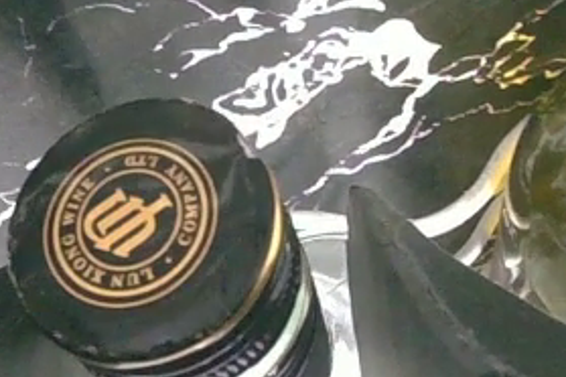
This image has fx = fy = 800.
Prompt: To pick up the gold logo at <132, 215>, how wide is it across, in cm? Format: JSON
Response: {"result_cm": 1.8}

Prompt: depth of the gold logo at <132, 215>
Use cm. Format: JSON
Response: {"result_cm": 8.2}

